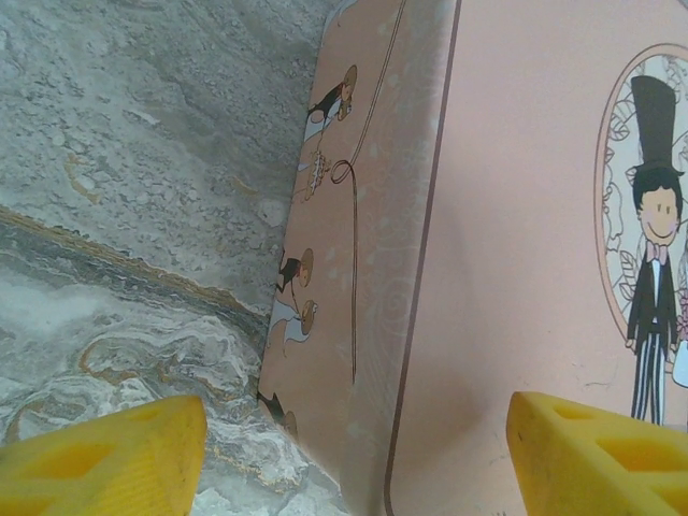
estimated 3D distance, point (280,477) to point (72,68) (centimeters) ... 15.9
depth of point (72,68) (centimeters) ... 13.1
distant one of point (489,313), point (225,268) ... point (225,268)
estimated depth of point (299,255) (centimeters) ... 14.5
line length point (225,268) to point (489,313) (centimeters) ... 9.5
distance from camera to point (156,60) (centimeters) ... 14.3
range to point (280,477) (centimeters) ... 16.1
